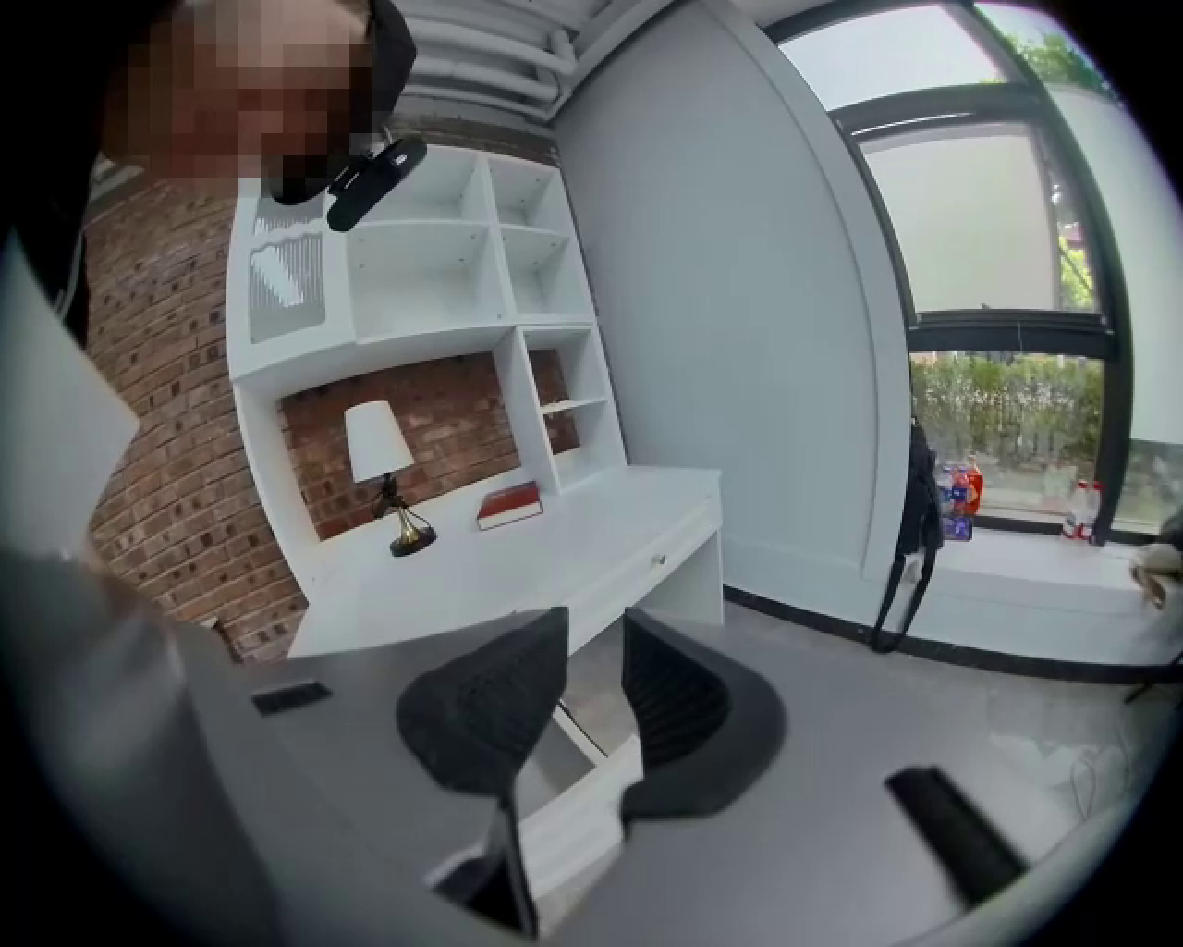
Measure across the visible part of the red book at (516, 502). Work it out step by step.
Physical size ≈ 17.8 cm
Edge pixels: (477, 515), (539, 496)
Apparent size = √((539 − 477)² + (515 − 496)²) = 65 px
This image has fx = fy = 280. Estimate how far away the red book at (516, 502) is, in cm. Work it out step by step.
Distance from the camera = focal length × physical size ÷ apparent size = 280 × 17.8 ÷ 65 = 76.7 cm
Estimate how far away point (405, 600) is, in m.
0.436
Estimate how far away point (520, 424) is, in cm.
89.0
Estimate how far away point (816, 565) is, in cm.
83.7
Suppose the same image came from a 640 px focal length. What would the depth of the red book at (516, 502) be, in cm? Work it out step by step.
Distance from the camera = focal length × physical size ÷ apparent size = 640 × 17.8 ÷ 65 = 175.3 cm
